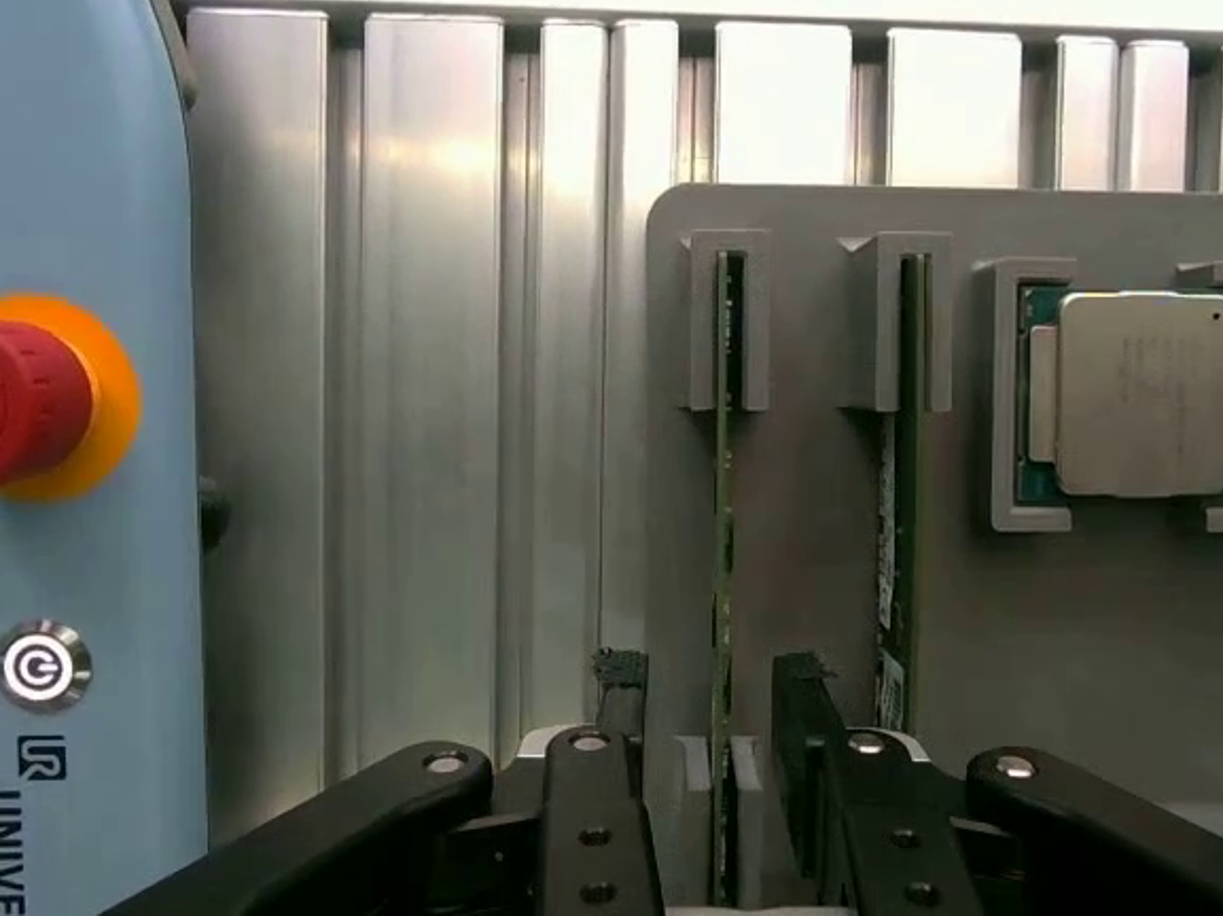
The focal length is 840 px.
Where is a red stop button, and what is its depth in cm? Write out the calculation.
Position in the image: (45, 380)
Edge pixels: (47, 331), (47, 469)
Apparent size = 469 - 331 = 138 px
Actual size: about 2.3 cm
Distance = focal length * actual size / apparent size = 840 * 2.3 / 138 = 14.0 cm
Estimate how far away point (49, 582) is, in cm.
15.3
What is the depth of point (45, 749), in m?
0.15
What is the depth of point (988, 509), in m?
0.18
